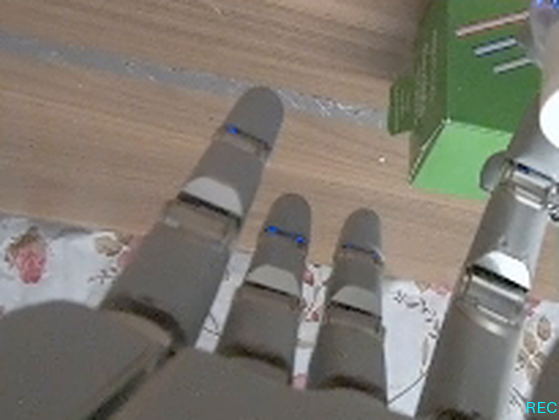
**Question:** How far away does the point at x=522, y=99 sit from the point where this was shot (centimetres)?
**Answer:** 25.1 cm from the camera.

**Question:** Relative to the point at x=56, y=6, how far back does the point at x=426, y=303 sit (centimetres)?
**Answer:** Something like 27.0 cm.

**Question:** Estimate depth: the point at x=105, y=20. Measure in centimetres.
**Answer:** Its depth is about 34.8 cm.

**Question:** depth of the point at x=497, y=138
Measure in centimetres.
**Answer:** Around 24.7 cm.

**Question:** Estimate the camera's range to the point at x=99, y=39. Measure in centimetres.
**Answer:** That's 36.3 cm.

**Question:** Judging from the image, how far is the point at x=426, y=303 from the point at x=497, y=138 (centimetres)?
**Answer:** The distance is about 39.3 cm.

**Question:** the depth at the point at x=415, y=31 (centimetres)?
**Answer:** Somewhere near 31.0 cm.

